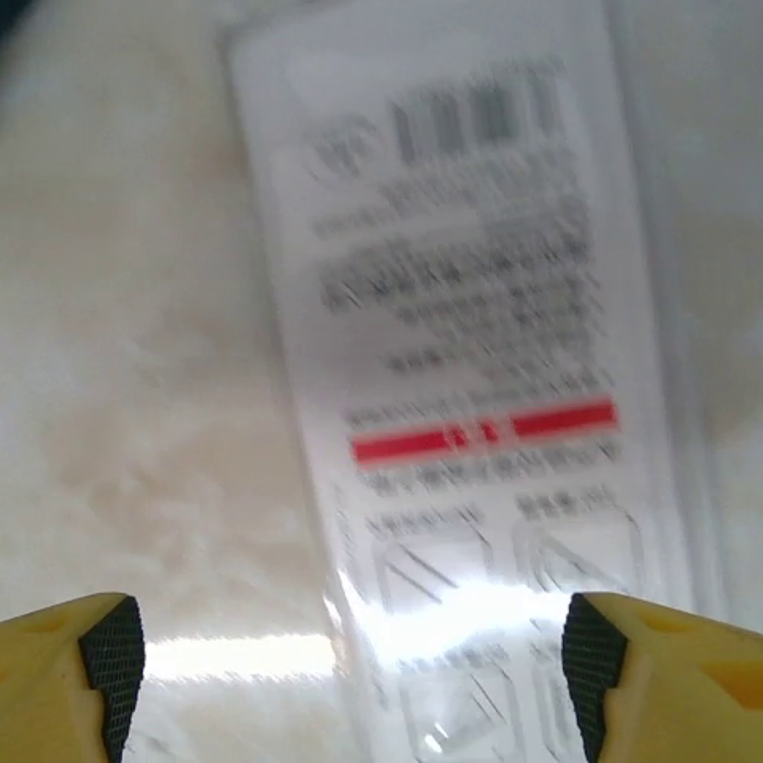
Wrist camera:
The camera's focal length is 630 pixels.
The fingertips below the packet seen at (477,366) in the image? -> Yes.
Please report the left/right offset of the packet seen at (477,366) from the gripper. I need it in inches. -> 1.1 in right.
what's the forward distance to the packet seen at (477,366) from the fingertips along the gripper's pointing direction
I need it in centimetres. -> About 5.8 cm.
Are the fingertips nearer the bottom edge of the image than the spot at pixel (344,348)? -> Yes.
